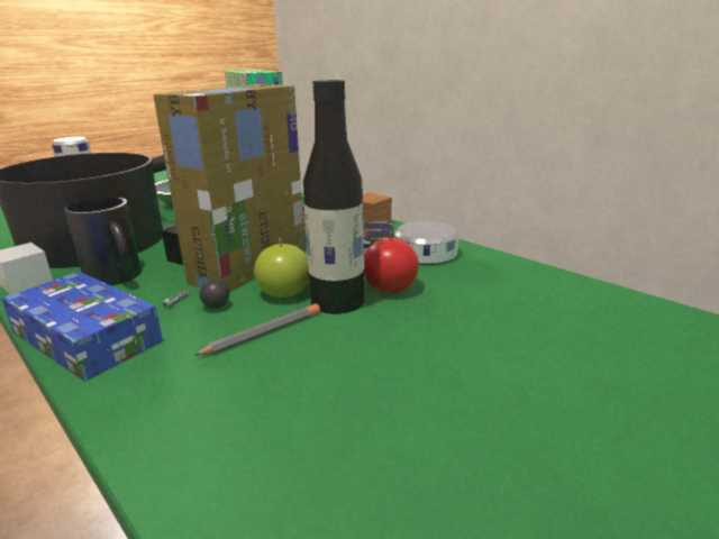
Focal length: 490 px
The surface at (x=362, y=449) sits 34.4cm from the camera.
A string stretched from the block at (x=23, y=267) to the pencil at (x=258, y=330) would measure 31.5cm.
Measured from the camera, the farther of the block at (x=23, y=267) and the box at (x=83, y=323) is the block.
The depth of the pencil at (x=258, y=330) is 47.9cm.
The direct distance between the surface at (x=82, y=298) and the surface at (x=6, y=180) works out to 34.2cm.
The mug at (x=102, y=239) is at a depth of 57.2cm.
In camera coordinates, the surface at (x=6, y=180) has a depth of 68.5cm.
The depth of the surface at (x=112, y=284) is 59.5cm.
